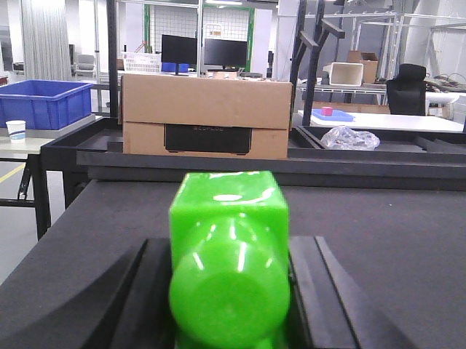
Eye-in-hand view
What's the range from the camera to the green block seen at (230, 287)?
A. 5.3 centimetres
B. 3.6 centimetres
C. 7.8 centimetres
C.
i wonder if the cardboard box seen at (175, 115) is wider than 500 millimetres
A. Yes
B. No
B.
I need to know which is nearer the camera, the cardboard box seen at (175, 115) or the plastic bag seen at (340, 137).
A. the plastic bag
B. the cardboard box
B.
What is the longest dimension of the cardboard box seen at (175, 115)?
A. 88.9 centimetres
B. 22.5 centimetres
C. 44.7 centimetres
C.
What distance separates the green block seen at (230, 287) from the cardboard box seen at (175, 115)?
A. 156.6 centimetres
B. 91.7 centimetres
B.
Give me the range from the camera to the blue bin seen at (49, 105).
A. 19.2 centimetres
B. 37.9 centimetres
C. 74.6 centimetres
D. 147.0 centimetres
D.
